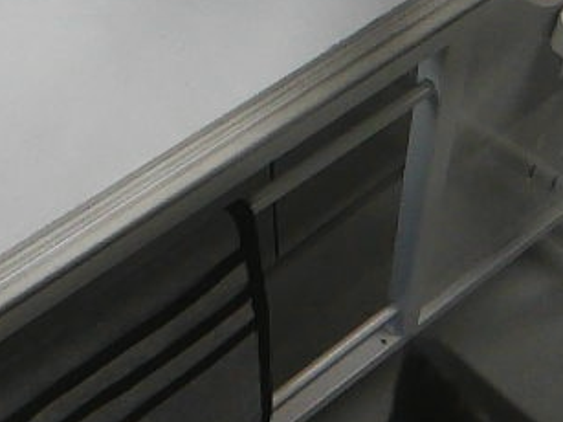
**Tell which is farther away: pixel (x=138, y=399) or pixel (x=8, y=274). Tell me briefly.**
I think pixel (x=138, y=399).

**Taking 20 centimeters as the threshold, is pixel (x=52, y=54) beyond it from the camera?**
Yes

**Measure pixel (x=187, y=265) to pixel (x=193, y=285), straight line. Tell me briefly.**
Straight line: 1.8 centimeters.

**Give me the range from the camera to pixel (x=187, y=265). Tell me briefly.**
It's about 46.7 centimeters away.

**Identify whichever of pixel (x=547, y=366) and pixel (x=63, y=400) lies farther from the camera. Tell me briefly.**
My answer is pixel (x=547, y=366).

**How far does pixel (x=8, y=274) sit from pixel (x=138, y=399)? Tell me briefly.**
Estimated: 20.3 centimeters.

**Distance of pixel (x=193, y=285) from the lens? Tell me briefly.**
Estimated at 48.2 centimeters.

